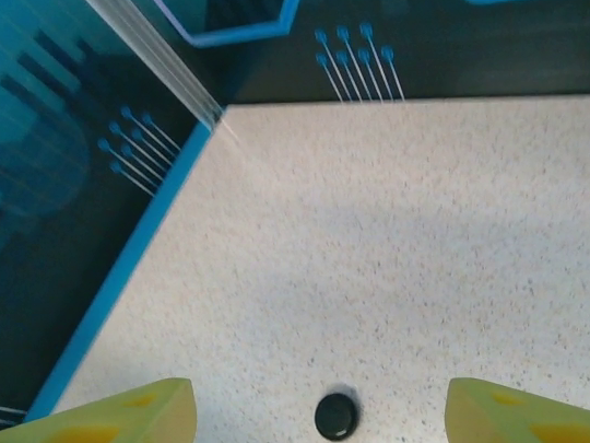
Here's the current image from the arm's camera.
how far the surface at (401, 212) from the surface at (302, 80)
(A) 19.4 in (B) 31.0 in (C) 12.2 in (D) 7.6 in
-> (C)
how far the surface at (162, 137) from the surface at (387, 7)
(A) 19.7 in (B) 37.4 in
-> (A)
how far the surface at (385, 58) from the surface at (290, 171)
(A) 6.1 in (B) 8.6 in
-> (B)
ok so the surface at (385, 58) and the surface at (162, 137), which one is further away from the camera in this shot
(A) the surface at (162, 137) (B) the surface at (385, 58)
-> (A)
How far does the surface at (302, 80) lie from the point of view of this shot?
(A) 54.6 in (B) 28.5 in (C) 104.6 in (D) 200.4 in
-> (B)
